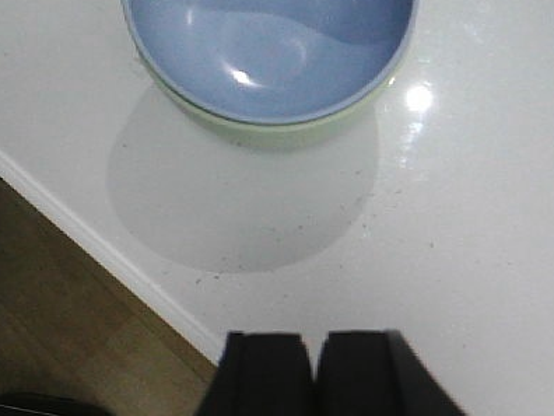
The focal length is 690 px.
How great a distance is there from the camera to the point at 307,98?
0.35 m

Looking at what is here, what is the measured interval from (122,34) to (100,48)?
0.049 ft

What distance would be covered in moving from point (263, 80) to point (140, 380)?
2.705 feet

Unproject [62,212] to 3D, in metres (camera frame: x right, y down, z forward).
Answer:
(-0.108, 0.002, 0.351)

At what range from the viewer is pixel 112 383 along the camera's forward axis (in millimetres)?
1083

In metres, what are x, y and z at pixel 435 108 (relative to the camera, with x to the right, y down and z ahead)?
(0.086, -0.054, 0.368)

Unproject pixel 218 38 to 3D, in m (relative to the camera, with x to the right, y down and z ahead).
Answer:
(-0.030, -0.088, 0.357)

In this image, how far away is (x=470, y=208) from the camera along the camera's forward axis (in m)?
0.34

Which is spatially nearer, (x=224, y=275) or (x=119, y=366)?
(x=224, y=275)

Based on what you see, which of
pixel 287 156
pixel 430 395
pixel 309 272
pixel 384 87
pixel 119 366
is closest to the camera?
pixel 430 395

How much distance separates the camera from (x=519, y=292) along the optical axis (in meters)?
0.33

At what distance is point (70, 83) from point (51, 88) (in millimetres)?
11

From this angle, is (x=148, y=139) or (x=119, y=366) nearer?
(x=148, y=139)

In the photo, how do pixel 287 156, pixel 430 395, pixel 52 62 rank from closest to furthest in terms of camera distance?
pixel 430 395 → pixel 287 156 → pixel 52 62

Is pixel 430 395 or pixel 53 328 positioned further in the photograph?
pixel 53 328

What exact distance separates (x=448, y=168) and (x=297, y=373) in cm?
27.2

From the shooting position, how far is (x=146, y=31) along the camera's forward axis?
318 mm

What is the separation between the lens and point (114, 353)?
1.10m

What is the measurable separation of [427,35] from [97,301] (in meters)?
0.87

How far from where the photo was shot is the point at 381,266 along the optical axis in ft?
1.10

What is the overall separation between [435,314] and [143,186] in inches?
6.25

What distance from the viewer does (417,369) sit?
9.9 cm

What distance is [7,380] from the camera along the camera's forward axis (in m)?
1.09
